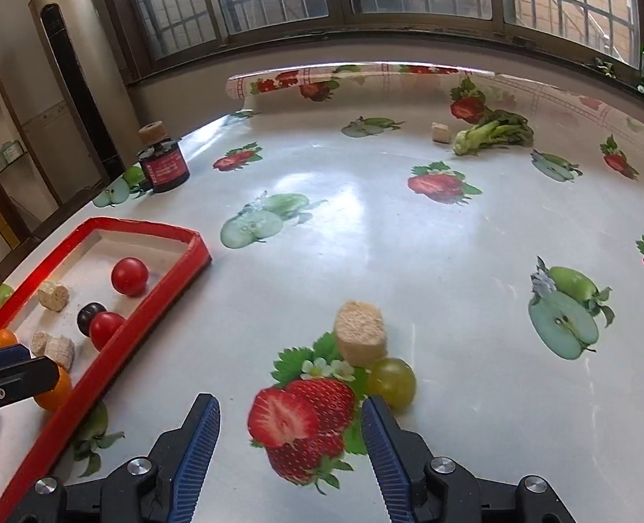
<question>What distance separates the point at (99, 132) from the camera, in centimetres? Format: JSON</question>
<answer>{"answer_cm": 148.3}</answer>
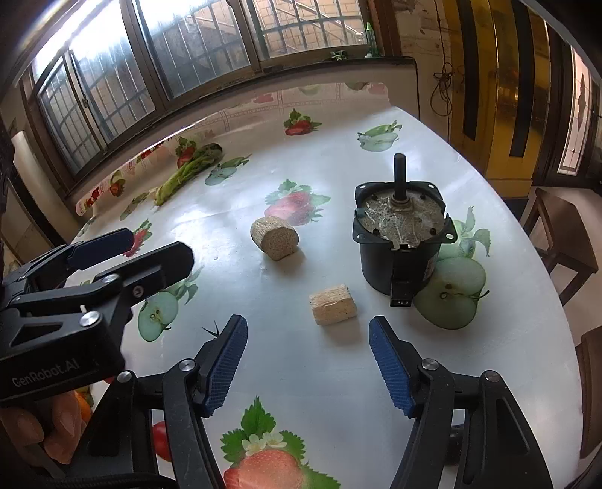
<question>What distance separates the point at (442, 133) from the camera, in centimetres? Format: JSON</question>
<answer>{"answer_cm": 99.1}</answer>
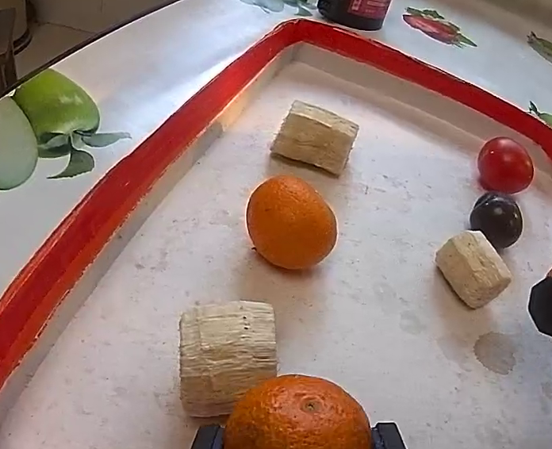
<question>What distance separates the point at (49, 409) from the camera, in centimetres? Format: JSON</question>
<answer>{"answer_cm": 13.2}</answer>
